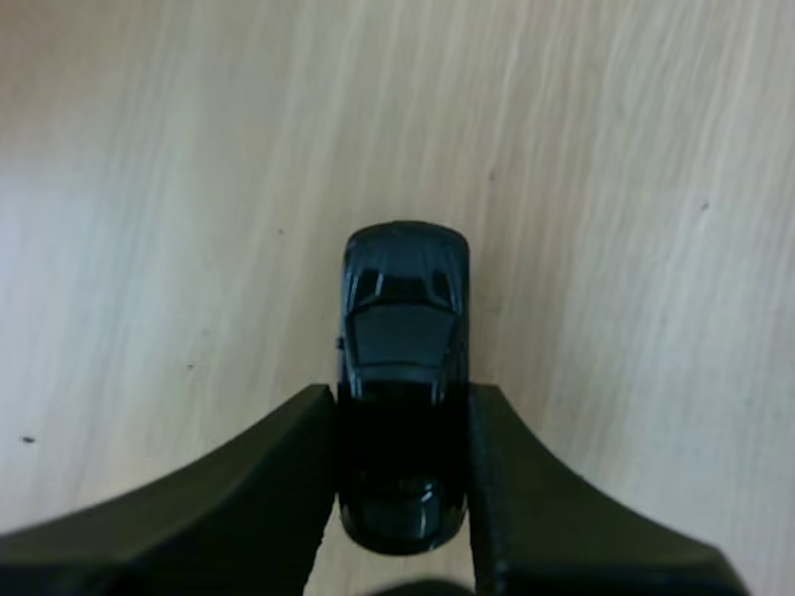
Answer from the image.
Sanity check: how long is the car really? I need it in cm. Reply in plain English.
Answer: I make the car about 6.7 cm.
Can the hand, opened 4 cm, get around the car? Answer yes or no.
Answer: yes
